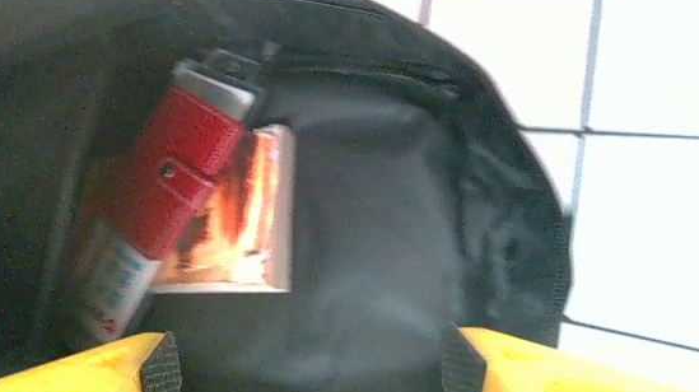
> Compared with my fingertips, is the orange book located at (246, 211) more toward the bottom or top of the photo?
top
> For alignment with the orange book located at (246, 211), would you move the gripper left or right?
left
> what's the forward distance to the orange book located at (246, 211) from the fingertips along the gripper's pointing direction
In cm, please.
18.1
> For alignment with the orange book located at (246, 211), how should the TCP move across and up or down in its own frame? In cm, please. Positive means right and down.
-3.3, 7.7
